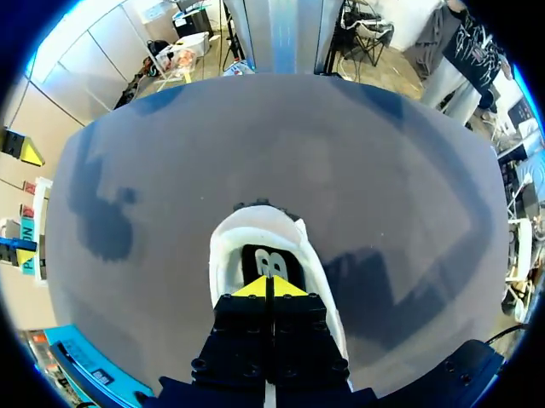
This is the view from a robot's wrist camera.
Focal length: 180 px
Which of the black insole seen at (x=251, y=257) and pixel (x=325, y=103) is at the front, depth-wise?
=> That's the black insole seen at (x=251, y=257).
Please determine how far apart the black insole seen at (x=251, y=257) and pixel (x=366, y=222) are.
=> ~16 cm
does the camera sit more than 9.4 cm from pixel (x=402, y=249)
=> Yes
From the camera, how far is pixel (x=321, y=181)?
=> It's about 22 cm away.
Based on this photo, what's the distance between pixel (x=313, y=96) and pixel (x=402, y=249)?
=> The distance is about 27 cm.
